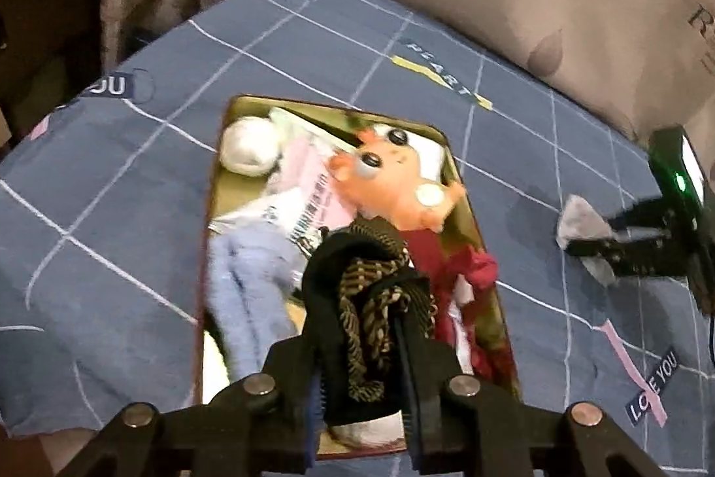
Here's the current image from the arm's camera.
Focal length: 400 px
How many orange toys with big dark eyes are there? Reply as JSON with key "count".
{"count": 1}
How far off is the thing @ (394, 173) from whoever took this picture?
approximately 25 cm
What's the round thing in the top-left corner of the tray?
a white ball-shaped object
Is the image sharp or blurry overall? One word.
Blurry
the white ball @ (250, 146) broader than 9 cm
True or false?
false
